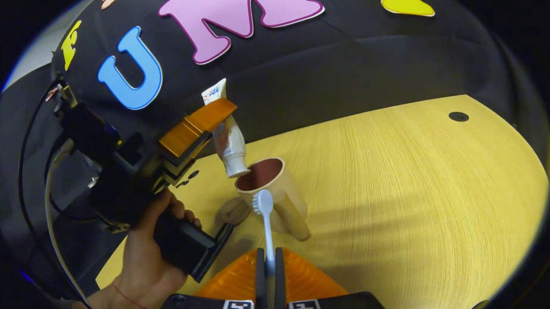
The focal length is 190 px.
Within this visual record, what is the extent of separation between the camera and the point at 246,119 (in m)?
0.56

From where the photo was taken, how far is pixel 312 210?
0.913 feet

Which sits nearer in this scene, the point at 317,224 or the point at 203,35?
the point at 317,224

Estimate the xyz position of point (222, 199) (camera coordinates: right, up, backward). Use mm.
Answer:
(-125, -121, -426)

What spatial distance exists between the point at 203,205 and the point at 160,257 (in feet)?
1.05

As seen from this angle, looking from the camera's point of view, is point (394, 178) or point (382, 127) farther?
point (382, 127)

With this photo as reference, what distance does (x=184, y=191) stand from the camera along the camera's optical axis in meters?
0.59

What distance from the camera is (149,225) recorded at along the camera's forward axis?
0.438 feet

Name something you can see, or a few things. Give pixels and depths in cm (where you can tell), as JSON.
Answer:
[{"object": "round coaster", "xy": [233, 211], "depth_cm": 36.2}, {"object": "desktop", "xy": [420, 186], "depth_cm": 21.1}, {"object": "toothbrush", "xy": [265, 228]}, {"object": "cup", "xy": [275, 186]}]

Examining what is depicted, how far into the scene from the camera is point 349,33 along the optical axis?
316mm

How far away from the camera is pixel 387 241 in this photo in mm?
172

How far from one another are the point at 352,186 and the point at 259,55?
1.273 ft

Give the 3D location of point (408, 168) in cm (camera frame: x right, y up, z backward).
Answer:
(21.8, -2.0, -25.2)

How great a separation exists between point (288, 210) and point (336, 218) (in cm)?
9.4

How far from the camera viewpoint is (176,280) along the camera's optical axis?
0.417ft

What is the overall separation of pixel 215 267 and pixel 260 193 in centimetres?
20.6

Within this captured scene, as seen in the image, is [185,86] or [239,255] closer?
[239,255]

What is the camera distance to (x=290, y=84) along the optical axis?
1.489 ft
